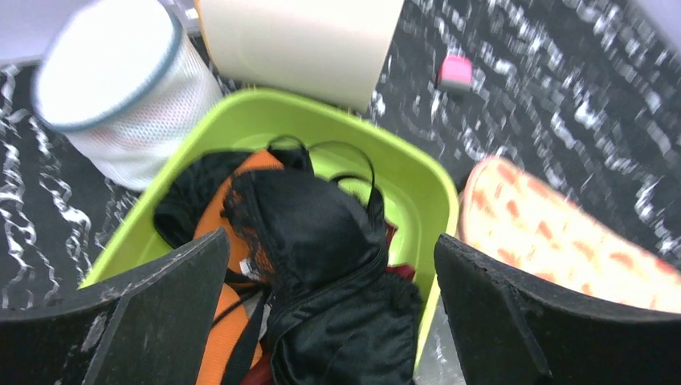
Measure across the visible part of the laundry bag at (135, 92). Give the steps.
Actual span: about 16.7 cm
Edge pixels: (61, 30), (186, 135)
Span in the image = sqrt((186 - 61)^2 + (135 - 30)^2) = 163 px
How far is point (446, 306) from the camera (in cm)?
13.0
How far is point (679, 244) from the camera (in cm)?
43.9
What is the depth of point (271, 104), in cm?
37.5
